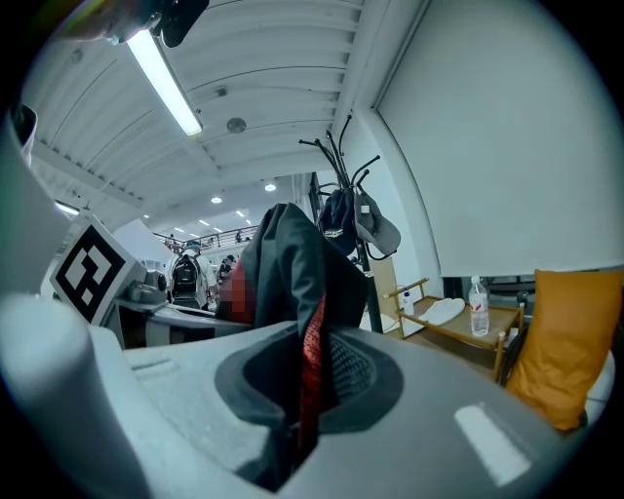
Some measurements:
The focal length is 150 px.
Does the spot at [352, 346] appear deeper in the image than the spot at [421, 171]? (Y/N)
N

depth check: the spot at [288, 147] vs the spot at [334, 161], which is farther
spot at [288, 147]

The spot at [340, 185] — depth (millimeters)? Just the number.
634

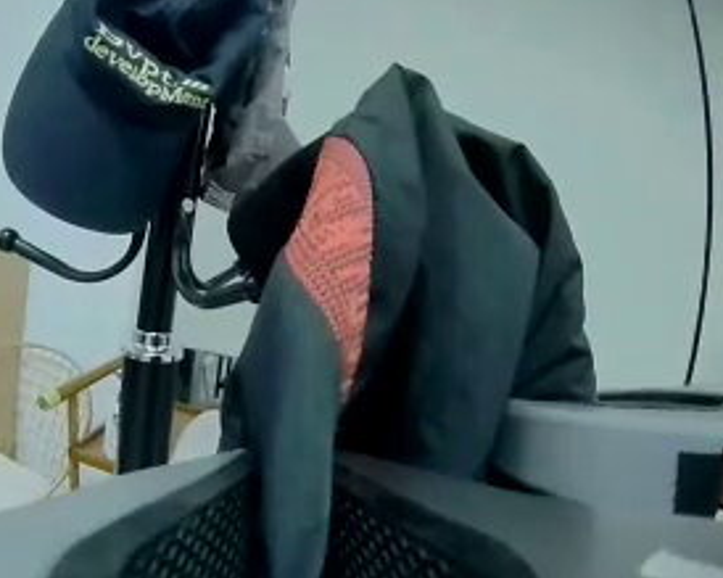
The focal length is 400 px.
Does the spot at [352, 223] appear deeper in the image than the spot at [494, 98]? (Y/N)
N

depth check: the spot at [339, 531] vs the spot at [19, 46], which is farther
spot at [19, 46]

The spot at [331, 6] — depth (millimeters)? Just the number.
1089

